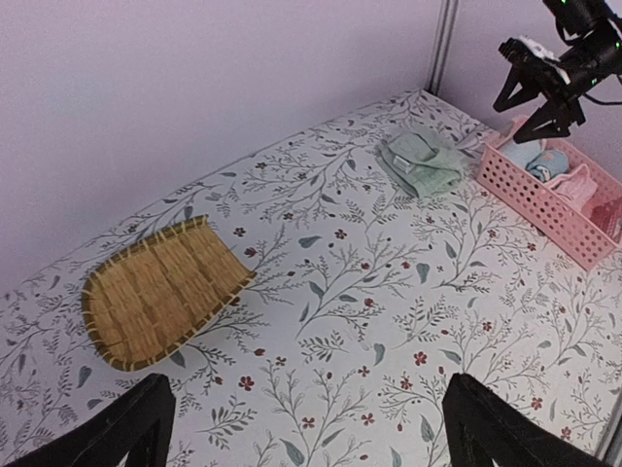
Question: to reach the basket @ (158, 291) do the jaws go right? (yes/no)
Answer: no

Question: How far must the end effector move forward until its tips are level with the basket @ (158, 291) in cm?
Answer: 25.4

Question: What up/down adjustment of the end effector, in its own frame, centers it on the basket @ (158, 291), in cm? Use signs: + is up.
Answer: -15.2

